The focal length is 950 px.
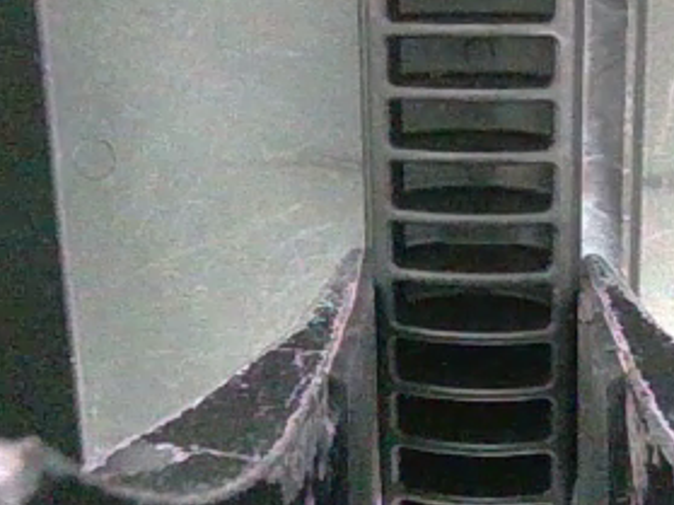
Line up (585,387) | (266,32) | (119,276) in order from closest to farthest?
(585,387)
(266,32)
(119,276)

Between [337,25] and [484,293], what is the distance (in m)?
0.076

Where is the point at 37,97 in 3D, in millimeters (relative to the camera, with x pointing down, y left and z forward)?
(-31, 58, 194)

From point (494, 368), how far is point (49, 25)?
11.6 cm

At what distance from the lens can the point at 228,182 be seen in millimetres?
192

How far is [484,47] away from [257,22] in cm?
7.7

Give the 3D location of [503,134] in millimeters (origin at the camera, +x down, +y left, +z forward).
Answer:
(-15, -21, 117)

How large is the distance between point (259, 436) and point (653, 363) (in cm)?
4.1

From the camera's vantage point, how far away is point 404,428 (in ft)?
0.425

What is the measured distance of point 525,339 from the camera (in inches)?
4.69

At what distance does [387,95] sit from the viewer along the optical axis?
4.56 inches

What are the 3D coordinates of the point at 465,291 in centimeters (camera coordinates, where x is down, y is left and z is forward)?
(0.5, -1.7, 12.4)

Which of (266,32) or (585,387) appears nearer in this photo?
(585,387)

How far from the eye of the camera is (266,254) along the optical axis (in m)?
0.195

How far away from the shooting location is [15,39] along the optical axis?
18.9cm

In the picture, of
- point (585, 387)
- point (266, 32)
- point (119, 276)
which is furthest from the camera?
point (119, 276)

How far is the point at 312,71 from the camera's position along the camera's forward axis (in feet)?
0.597

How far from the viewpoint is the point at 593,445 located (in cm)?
10.7

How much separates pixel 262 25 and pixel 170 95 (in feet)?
0.076

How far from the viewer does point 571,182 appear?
0.114 metres

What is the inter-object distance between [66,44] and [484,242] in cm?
10.5

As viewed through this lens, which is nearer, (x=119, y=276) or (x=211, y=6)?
(x=211, y=6)

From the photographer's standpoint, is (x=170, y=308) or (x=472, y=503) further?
(x=170, y=308)
